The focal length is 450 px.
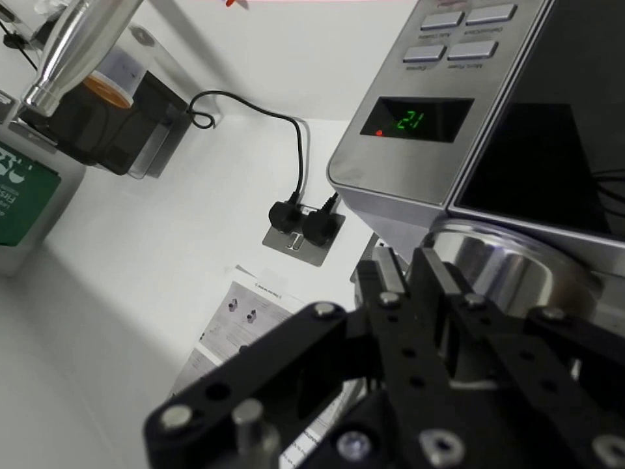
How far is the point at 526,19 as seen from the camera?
0.207 m

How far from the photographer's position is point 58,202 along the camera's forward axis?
1.455 metres

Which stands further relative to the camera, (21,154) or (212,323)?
(21,154)

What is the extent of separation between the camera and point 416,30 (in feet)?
0.819

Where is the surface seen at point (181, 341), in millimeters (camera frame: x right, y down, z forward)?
(-227, 186, 770)

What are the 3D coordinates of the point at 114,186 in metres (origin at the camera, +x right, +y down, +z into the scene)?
(-0.577, -0.140, 1.287)

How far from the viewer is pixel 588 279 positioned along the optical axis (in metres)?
0.165

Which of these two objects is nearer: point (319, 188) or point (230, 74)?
point (319, 188)

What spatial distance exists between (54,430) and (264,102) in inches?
26.47

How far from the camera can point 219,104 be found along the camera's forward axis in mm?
1007

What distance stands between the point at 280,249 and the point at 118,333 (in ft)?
1.422

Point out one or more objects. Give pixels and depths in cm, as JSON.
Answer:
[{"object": "can", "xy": [511, 267], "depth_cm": 16.3}, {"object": "microwave", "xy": [390, 166], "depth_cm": 21.6}]

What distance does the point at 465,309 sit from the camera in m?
0.123

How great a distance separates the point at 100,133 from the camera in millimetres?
999

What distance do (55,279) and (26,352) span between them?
0.356 metres

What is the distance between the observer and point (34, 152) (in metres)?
1.422

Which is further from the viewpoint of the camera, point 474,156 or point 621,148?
point 474,156

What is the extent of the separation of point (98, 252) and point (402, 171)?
1117 millimetres
